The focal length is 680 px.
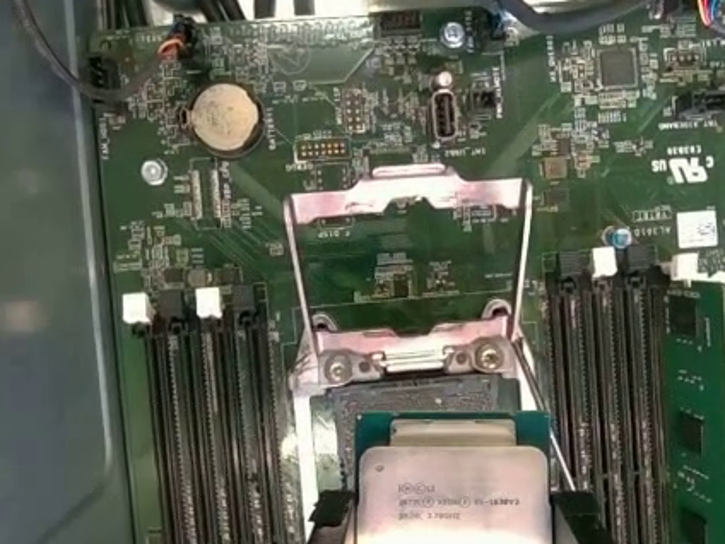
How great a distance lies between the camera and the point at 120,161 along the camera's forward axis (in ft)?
0.694

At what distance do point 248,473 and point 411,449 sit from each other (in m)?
0.078

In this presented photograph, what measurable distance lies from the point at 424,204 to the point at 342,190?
0.026 metres

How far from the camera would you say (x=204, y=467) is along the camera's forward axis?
0.214 meters

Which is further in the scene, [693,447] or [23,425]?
[693,447]

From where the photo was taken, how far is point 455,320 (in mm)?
211

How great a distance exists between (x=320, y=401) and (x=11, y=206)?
10.0 centimetres

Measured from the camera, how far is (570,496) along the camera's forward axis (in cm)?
14.7

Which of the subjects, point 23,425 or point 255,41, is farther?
point 255,41

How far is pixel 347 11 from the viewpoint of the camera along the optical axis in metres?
0.222

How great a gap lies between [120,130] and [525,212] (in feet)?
0.416

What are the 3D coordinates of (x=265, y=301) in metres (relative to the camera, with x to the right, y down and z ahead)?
(-0.029, 0.009, 0.212)

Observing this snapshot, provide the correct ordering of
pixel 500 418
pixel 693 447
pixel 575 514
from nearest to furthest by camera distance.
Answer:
pixel 575 514, pixel 500 418, pixel 693 447

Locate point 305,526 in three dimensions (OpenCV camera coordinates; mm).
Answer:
(-18, 79, 216)

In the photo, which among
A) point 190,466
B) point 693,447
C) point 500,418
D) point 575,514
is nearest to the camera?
point 575,514

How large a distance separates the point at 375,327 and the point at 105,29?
0.127m

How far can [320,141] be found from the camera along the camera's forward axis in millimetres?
210

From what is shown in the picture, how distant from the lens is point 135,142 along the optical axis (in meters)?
0.211

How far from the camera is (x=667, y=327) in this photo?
200 mm

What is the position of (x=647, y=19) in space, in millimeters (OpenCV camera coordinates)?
(90, -80, 206)

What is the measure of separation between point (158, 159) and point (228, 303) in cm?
4.9

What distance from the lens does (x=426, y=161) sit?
0.210 meters

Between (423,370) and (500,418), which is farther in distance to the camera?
(423,370)
